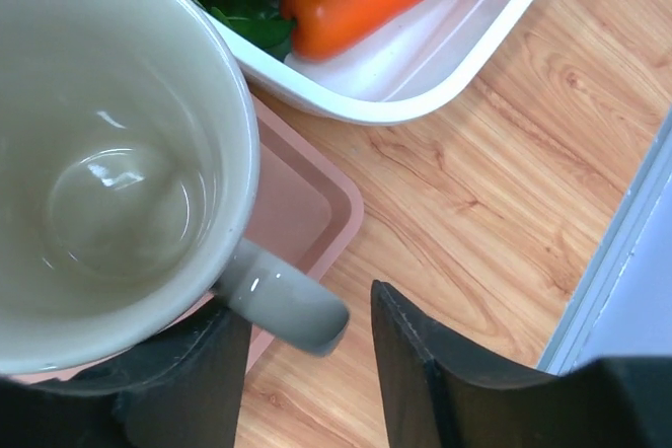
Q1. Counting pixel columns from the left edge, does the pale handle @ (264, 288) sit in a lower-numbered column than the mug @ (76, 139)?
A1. No

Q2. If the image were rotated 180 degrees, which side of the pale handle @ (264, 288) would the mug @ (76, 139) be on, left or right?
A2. Right

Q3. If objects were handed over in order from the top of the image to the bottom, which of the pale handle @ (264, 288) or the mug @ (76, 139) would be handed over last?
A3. The pale handle

